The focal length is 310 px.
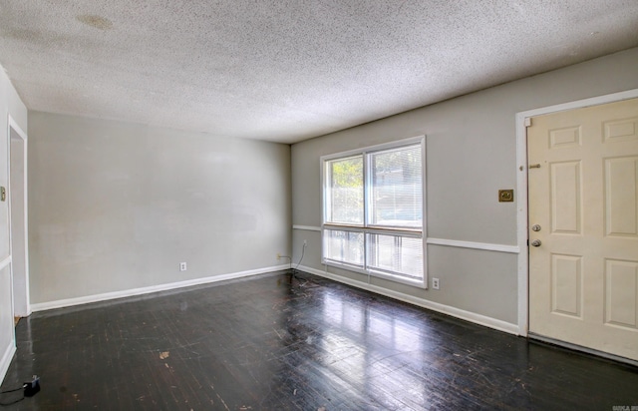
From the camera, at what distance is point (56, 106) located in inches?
145

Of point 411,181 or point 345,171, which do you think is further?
point 345,171

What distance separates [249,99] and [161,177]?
213cm

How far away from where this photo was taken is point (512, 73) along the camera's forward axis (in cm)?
287

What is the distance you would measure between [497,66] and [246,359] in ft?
10.9

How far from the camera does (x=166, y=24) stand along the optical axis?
205cm

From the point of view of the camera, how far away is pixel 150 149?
15.1 feet

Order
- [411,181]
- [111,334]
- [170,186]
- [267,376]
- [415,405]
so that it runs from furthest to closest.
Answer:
[170,186]
[411,181]
[111,334]
[267,376]
[415,405]

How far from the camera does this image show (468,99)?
3408 mm

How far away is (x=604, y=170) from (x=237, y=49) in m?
3.10

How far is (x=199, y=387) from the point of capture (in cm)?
223

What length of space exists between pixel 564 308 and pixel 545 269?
1.15ft

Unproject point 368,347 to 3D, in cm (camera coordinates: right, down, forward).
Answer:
(45, 128, 281)

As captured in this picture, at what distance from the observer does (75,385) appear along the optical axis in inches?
89.0

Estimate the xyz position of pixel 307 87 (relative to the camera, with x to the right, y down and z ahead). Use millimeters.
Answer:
(-117, -1205, 3178)

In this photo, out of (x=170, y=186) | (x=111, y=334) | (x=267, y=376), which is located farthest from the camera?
(x=170, y=186)

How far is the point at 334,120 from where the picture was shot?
175 inches

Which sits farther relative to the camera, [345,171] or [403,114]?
[345,171]

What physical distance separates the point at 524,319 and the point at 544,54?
2.35m

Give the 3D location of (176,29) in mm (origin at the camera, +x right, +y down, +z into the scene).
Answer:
(-964, -1195, 2115)

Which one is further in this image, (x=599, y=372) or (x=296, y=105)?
(x=296, y=105)

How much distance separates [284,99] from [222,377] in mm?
2782

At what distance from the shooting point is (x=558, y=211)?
2.80m
